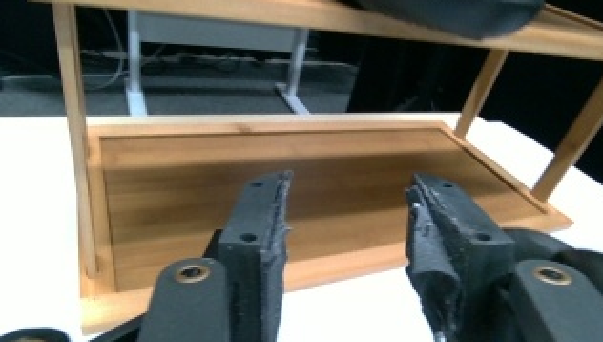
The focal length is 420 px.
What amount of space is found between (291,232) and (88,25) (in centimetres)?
197.9

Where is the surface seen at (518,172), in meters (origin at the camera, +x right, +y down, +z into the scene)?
(0.282, 0.003, 0.529)

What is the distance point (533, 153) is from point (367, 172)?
308 mm

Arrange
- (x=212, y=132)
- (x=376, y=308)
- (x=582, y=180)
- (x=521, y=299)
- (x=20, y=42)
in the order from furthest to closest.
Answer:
(x=20, y=42), (x=582, y=180), (x=212, y=132), (x=376, y=308), (x=521, y=299)

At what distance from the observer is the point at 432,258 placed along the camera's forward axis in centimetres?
8.4

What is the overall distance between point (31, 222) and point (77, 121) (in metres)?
0.141

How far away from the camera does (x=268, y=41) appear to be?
1.990 metres

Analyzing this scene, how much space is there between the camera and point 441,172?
47.5cm

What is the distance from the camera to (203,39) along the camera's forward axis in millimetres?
1854

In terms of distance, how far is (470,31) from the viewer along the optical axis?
6.77 inches

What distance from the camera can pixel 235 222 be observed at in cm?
8.3

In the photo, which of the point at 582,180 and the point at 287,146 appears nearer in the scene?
the point at 287,146

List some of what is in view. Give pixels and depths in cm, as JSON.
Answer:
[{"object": "bottom shelf", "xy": [310, 178], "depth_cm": 40.9}]

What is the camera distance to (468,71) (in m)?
1.557

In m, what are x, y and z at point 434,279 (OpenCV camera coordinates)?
(0.027, 0.022, 0.082)

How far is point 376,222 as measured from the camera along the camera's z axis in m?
0.370

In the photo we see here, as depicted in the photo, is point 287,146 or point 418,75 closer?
point 287,146

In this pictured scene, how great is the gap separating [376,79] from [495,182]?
4.447 ft
